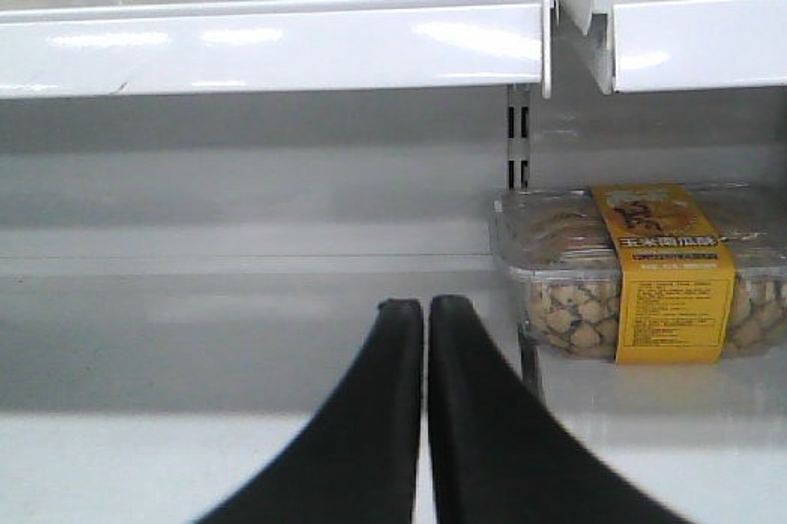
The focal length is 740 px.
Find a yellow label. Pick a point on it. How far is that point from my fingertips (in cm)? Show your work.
Where the fingertips would meet: pixel (423, 350), depth: about 12.0 cm
Yellow label: pixel (663, 274), depth: about 49.8 cm
Forward = object depth - fingertip depth = 49.8 - 12.0 = 37.8 cm
Right of the fingertips: about 16.1 cm
Down from the fingertips: about 4.3 cm
Distance = sqrt(forward^2 + right^2 + down^2) = sqrt(37.8^2 + 16.1^2 + 4.3^2) = 41.3 cm
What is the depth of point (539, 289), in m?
0.533
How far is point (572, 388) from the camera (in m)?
0.528
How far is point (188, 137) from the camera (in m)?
0.672
